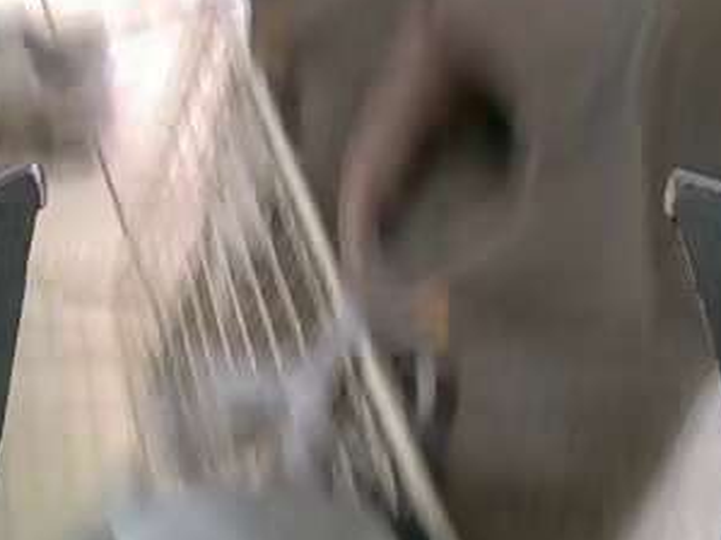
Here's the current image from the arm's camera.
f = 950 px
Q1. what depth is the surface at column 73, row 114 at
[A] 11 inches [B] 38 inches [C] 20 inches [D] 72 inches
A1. C

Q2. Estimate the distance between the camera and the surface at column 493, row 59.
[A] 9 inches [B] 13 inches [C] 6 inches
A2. C

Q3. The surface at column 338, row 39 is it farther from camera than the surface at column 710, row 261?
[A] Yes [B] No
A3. A

